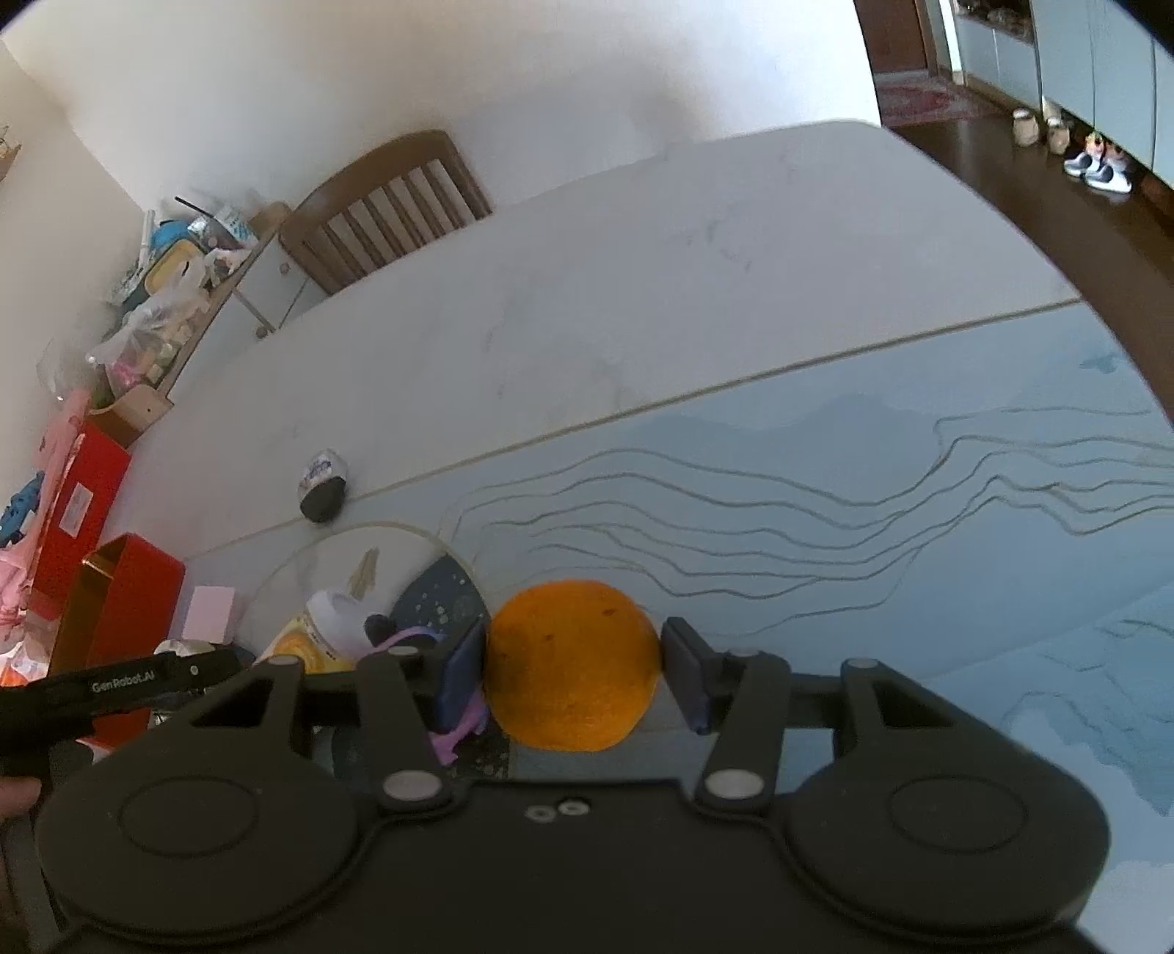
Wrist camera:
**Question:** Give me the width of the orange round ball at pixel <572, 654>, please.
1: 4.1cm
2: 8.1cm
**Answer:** 1

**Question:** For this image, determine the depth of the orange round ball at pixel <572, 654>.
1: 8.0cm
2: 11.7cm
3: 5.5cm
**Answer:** 2

